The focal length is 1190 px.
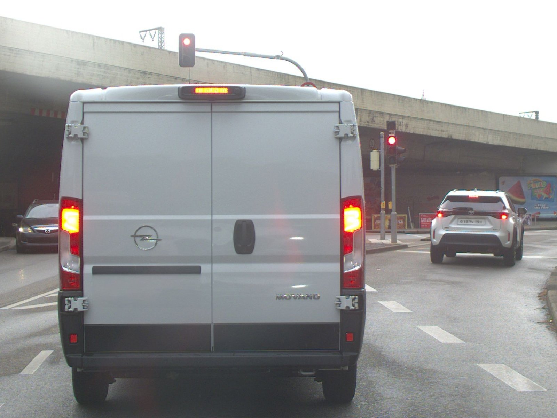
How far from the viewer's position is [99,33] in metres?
41.7

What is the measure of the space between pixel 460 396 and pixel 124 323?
9.12 feet

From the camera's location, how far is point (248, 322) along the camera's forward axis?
7768 mm

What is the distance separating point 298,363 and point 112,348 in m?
1.20

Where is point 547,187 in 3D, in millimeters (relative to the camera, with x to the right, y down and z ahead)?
(16355, -1272, 72795)

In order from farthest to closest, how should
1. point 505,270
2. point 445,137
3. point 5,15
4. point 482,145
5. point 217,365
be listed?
point 482,145 > point 445,137 > point 5,15 > point 505,270 > point 217,365

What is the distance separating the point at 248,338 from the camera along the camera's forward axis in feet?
25.3

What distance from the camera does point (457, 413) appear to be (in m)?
8.28

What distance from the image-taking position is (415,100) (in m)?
57.8

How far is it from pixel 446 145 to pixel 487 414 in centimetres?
5754

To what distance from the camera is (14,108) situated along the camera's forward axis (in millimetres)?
42138

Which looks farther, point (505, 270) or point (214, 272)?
point (505, 270)

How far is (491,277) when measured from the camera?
20993mm

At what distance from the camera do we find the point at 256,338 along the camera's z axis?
25.3 feet

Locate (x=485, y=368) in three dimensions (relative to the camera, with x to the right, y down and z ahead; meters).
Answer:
(1.86, 1.42, 10.73)

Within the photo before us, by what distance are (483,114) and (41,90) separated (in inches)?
1097

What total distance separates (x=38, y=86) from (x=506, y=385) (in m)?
35.0

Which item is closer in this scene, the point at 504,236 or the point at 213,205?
the point at 213,205

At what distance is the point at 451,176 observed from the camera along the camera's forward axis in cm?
7322

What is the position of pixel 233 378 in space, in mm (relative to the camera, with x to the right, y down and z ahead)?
(-292, 1085, 7686)

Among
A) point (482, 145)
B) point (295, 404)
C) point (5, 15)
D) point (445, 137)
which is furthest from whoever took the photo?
point (482, 145)

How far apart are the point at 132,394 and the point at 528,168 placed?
2651 inches

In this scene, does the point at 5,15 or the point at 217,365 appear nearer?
the point at 217,365
